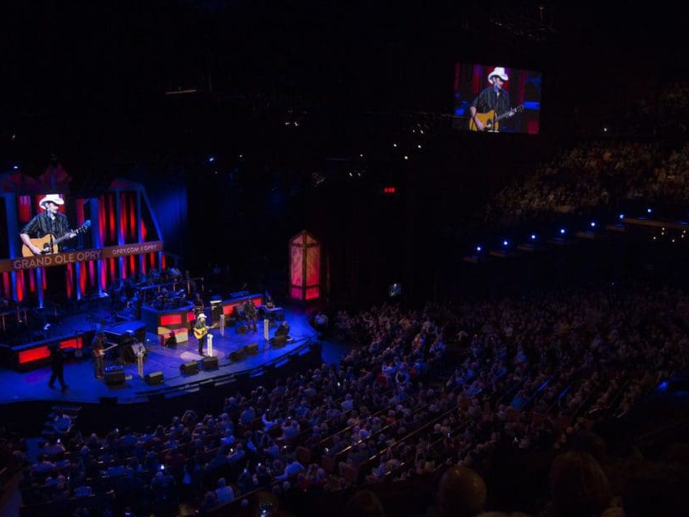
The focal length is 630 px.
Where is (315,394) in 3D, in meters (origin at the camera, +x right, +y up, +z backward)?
(-0.65, -3.09, -14.35)

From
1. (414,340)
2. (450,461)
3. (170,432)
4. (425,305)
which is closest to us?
(450,461)

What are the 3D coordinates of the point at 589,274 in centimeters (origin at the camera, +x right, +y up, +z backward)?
(958, -61, -2457)

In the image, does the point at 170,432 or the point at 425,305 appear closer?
the point at 170,432

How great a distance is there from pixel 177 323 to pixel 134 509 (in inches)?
358

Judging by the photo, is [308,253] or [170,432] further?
[308,253]

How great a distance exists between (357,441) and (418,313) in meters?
10.9

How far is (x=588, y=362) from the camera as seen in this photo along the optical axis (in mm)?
13661

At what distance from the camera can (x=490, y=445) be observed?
374 inches

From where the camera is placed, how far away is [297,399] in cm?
1404

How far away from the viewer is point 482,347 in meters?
16.6

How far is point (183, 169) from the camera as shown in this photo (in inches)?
766

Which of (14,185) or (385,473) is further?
(14,185)

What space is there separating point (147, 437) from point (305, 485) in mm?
4226

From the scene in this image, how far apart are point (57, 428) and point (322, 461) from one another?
20.9ft

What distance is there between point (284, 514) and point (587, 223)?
22.5 m

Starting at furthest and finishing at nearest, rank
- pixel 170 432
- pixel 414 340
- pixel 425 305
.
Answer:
pixel 425 305 > pixel 414 340 > pixel 170 432

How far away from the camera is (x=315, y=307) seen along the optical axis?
2364cm

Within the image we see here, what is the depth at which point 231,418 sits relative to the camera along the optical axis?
1377 cm

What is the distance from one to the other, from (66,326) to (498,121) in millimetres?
18025

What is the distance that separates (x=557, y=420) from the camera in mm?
10891

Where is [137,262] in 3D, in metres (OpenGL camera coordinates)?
(-8.01, -0.15, -24.33)

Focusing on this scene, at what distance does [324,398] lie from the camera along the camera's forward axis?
14266mm
